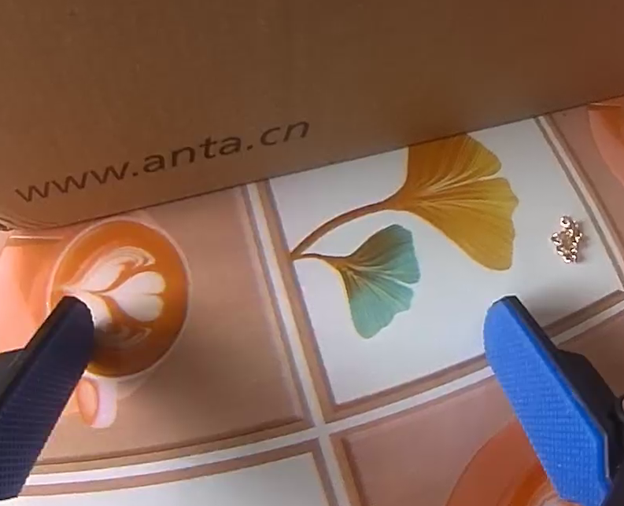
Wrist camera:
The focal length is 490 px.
Camera distance of the point at (424, 13)?
Answer:
About 8.8 cm.
Depth reading at the point at (572, 288)?
Answer:
It's roughly 12.3 cm from the lens.
what is distance of the point at (502, 349) to the camera
Answer:
Roughly 10.4 cm from the viewpoint.
What's the depth to the point at (518, 366)?
Answer:
Estimated at 9.6 cm.
From the camera's point of view, is the point at (341, 451) or the point at (323, 229) farther away?
Answer:
The point at (323, 229), I'd say.
What depth would a depth sensor at the camera report for the point at (185, 324)?
Answer:
Maybe 11.6 cm.
what is distance between the point at (518, 366) and the point at (323, 229)
Answer:
roughly 6.1 cm
